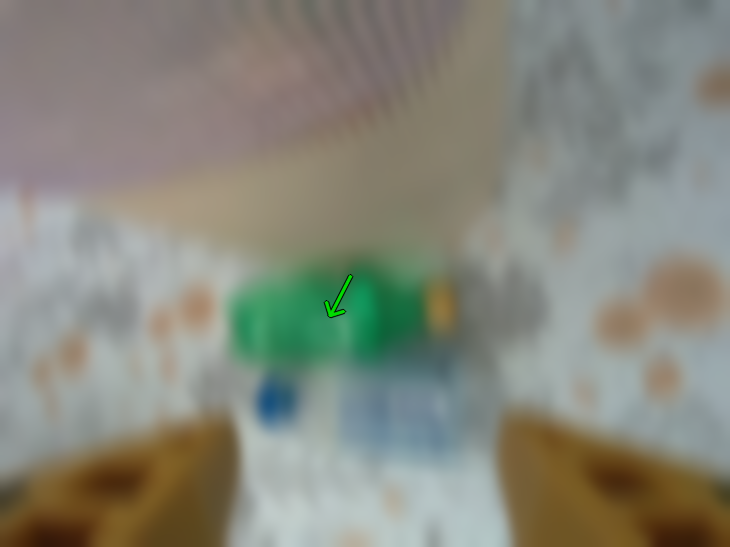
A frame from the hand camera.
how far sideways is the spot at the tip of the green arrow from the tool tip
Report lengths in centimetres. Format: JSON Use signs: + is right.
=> {"right_cm": -2.4}
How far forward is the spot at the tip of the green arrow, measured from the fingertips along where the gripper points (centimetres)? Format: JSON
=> {"answer_cm": 17.7}
